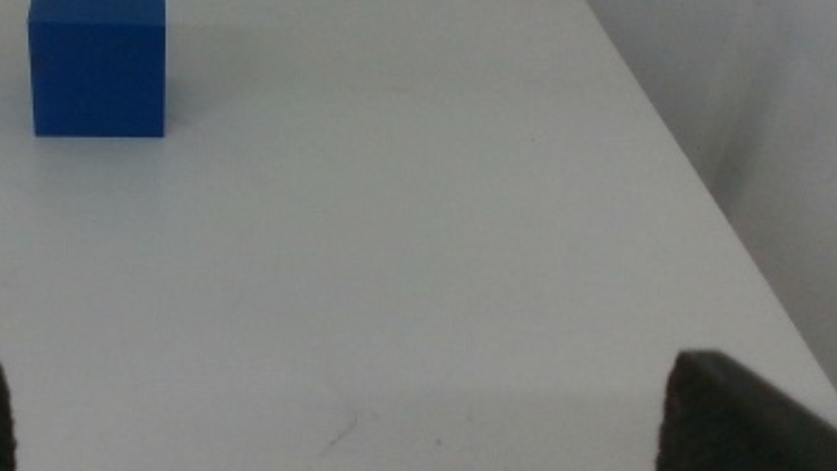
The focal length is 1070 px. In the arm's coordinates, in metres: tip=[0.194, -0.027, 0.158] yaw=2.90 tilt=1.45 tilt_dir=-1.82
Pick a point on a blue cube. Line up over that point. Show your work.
Blue cube: pixel (100, 3)
Spot straight below the gripper: below the image
Error right in the image ≈ -0.076 m
Error up in the image ≈ 0.308 m
Image right, in the arm's axes = (cos(yaw), sin(yaw)) = (cos(2.90), sin(2.90)) = (-0.971, 0.239)
Image up, in the arm's axes = (-sin(yaw), cos(yaw)) = (-0.239, -0.971)
Move = error right × image right + error up × image up = -0.076 × (-0.971, 0.239) + 0.308 × (-0.239, -0.971) = (0.000, -0.317) m
New position = tip + move = (0.194, -0.027) + (0.000, -0.317) = (0.194, -0.344) m
Length of the move = √(0.000² + (-0.317)²) = 0.317 m
Lined up already (within 0.02 m)? 0.317 ≥ 0.02, so no
